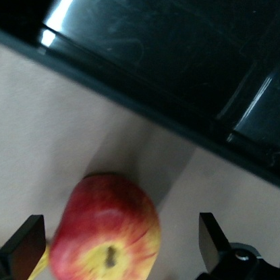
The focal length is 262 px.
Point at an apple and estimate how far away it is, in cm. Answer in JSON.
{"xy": [106, 229], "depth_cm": 14.2}
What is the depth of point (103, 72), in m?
0.162
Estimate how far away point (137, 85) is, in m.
0.183
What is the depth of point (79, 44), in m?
0.172
